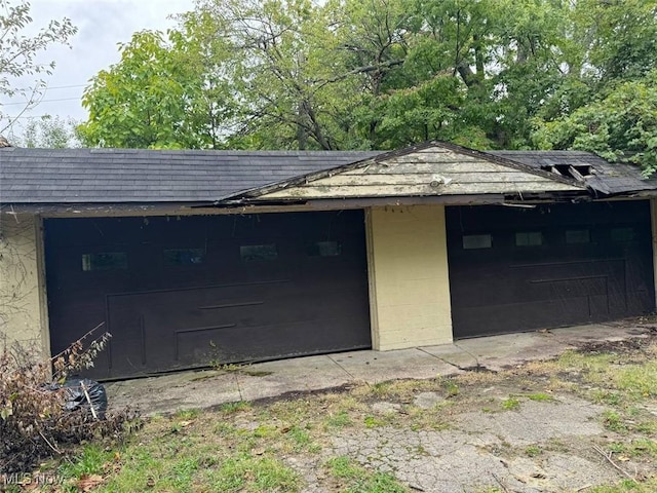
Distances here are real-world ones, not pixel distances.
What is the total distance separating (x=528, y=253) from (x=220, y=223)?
5169mm

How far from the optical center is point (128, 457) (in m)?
3.60

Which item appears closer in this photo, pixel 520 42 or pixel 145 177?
pixel 145 177

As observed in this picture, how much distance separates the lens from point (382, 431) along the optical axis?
3945 millimetres

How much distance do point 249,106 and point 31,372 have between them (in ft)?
48.3

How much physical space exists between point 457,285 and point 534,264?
1519mm

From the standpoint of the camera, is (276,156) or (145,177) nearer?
(145,177)

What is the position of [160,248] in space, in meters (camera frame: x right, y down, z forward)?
(-2.28, 0.02, 6.25)

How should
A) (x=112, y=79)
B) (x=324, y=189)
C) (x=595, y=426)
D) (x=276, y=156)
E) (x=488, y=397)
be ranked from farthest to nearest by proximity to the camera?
(x=112, y=79), (x=276, y=156), (x=324, y=189), (x=488, y=397), (x=595, y=426)

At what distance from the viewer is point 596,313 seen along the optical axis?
8195 millimetres

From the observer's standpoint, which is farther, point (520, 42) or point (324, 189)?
point (520, 42)

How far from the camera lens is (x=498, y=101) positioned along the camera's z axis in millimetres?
16234

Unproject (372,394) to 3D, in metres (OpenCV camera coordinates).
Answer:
(0.47, 1.60, 4.96)

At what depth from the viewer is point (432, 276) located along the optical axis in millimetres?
7160

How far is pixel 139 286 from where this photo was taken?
20.2 feet

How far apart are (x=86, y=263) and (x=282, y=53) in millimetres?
13061

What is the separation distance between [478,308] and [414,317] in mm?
1293

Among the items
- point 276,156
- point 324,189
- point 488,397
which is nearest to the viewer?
point 488,397

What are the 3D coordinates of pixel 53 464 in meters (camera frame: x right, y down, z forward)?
(-2.11, 1.67, 3.53)

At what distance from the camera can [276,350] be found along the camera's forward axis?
6691 mm

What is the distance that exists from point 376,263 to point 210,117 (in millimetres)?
12747

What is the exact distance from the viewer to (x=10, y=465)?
11.1 feet

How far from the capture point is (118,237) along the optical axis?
6074mm
